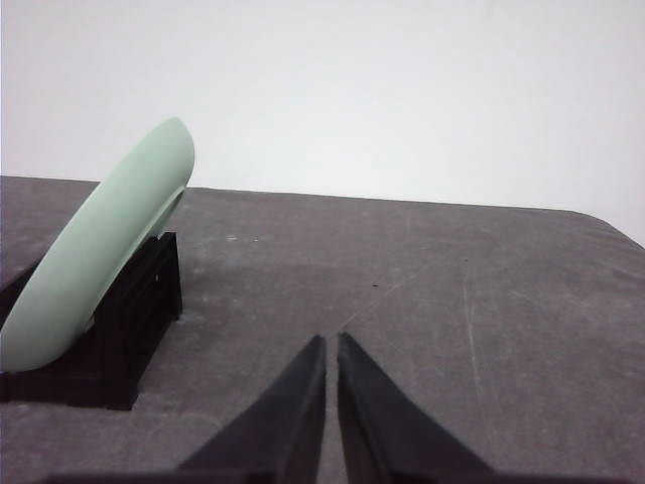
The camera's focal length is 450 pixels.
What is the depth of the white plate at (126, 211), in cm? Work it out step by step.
Real size ≈ 17.5 cm
Edges: (7, 370), (186, 130)
Size in pixels = √((186 − 7)² + (370 − 130)²) = 299 px
Depth = focal length × real size / size in pixels = 450 × 17.5 / 299 = 26.3 cm
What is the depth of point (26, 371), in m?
0.29
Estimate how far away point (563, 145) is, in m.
0.71
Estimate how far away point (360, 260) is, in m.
0.53
